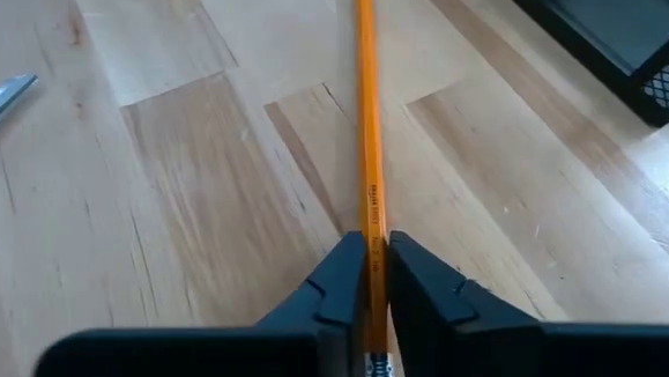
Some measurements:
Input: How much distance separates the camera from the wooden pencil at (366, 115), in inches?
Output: 4.8
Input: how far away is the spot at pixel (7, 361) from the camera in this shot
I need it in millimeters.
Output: 90
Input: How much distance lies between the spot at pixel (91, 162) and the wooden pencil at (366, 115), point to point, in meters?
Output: 0.084
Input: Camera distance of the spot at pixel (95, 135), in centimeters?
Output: 11.5
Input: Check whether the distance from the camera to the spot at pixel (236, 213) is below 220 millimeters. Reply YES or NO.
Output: YES
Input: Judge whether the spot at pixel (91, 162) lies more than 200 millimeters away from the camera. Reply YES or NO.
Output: NO
